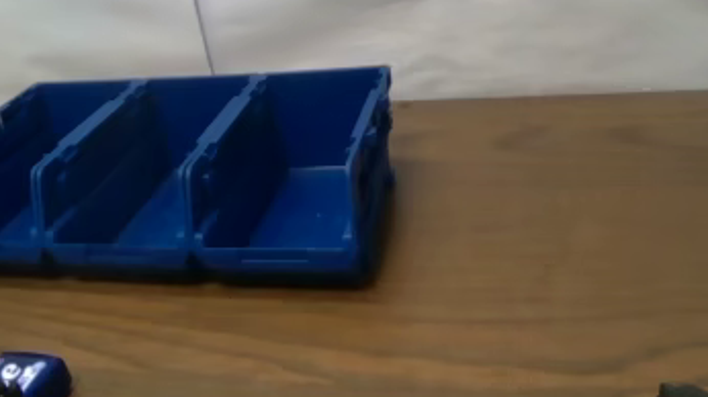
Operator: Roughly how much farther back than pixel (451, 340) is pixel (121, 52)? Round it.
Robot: About 0.29 m
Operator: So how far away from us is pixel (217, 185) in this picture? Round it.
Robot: About 0.40 m
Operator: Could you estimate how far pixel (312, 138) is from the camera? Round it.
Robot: About 0.51 m
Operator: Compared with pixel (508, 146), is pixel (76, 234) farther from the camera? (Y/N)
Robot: N
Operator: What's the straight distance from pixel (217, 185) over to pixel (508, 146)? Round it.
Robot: About 0.23 m
